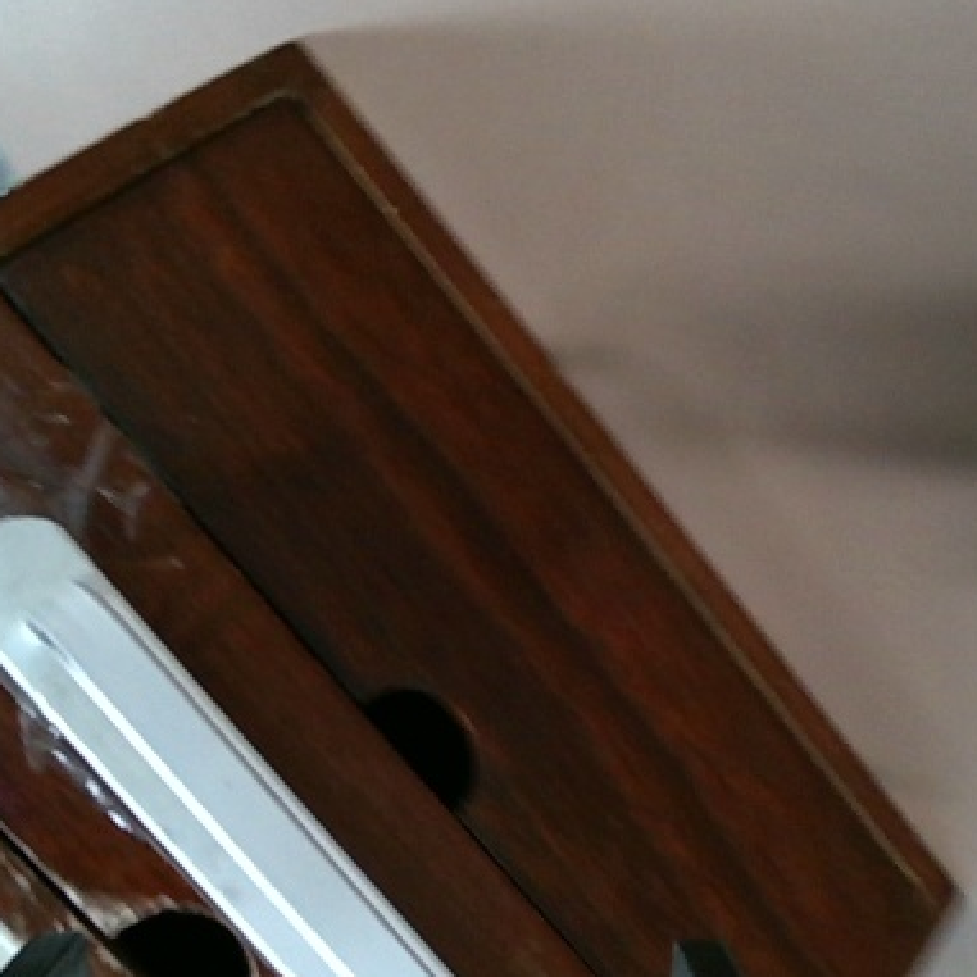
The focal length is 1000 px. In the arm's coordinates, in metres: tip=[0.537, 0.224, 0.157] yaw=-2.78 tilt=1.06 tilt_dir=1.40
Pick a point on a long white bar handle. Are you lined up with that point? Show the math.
Long white bar handle: pixel (237, 824)
Spot straight below the gripper: (882, 329)
Gap right in the picture ≈ -0.052 m
Gap up in the picture ≈ -0.066 m
Picture right, in the arm's axes = (cos(yaw), sin(yaw)) = (cos(-2.78), sin(-2.78)) = (-0.935, -0.354)
Picture up, in the arm's axes = (-sin(yaw), cos(yaw)) = (0.354, -0.935)
Move = gap right · picture right + gap up · picture up = -0.052 · (-0.935, -0.354) + (-0.066) · (0.354, -0.935) = (0.025, 0.080) m
Goal = tip + move = (0.537, 0.224) + (0.025, 0.080) = (0.562, 0.304) m
Length of the move = √(0.025² + 0.080²) = 0.084 m
Lined up (within 0.02 m)? 0.084 ≥ 0.02, so no
